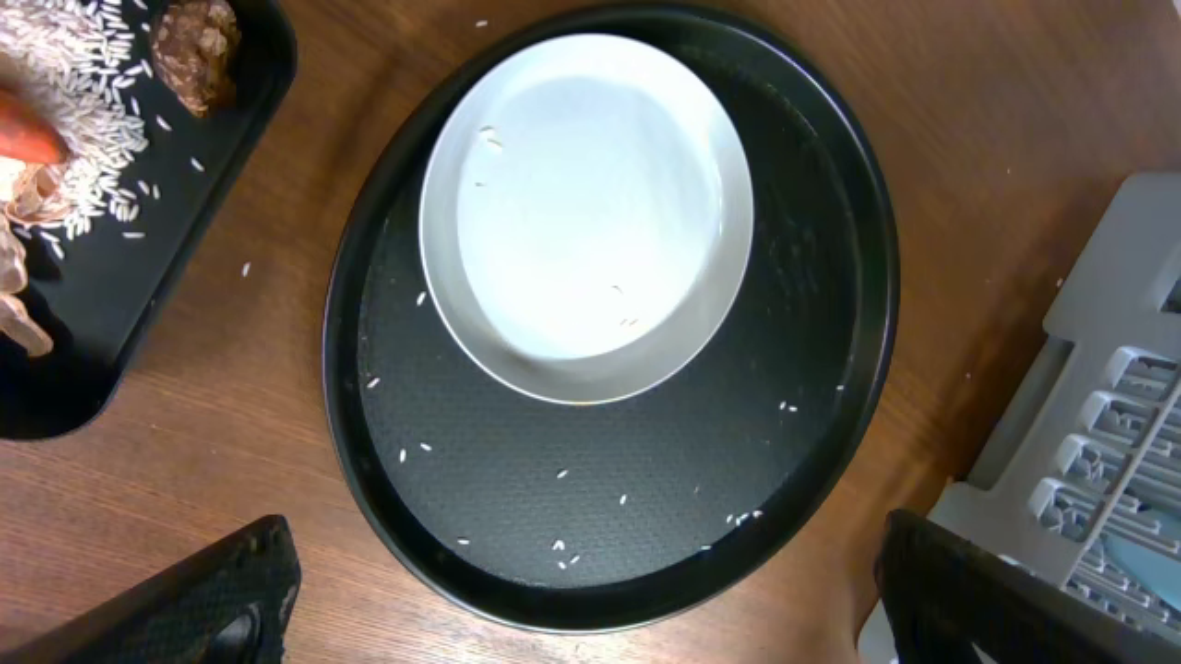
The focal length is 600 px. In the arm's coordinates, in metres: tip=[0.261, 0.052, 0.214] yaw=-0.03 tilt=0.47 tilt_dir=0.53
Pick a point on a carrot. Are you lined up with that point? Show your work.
Carrot: at (30, 139)
Where the gripper would land: (413, 310)
Offset right in the picture: about -0.134 m
Offset up in the picture: about 0.074 m
Picture right, in the arm's axes = (cos(yaw), sin(yaw)) = (cos(-0.03), sin(-0.03)) = (1.000, -0.030)
Picture up, in the arm's axes = (-sin(yaw), cos(yaw)) = (0.030, 1.000)
Move = offset right * picture right + offset up * picture up = -0.134 * (1.000, -0.030) + 0.074 * (0.030, 1.000) = (-0.132, 0.078) m
Target = tip + move = (0.261, 0.052) + (-0.132, 0.078) = (0.129, 0.130) m
Distance to move = sqrt((-0.132)^2 + 0.078^2) = 0.153 m
Lined up (within 0.02 m)? 0.153 >= 0.02, so no
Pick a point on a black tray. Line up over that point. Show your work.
Black tray: at (698, 449)
Where the gripper would land: (413, 310)
Offset right in the picture: about 0.176 m
Offset up in the picture: about -0.104 m
Picture right, in the arm's axes = (cos(yaw), sin(yaw)) = (cos(-0.03), sin(-0.03)) = (1.000, -0.030)
Picture up, in the arm's axes = (-sin(yaw), cos(yaw)) = (0.030, 1.000)
Move = offset right * picture right + offset up * picture up = 0.176 * (1.000, -0.030) + (-0.104) * (0.030, 1.000) = (0.173, -0.109) m
Target = tip + move = (0.261, 0.052) + (0.173, -0.109) = (0.434, -0.057) m
Distance to move = sqrt(0.173^2 + (-0.109)^2) = 0.204 m
Lined up to begin with (within 0.02 m)? 0.204 >= 0.02, so no
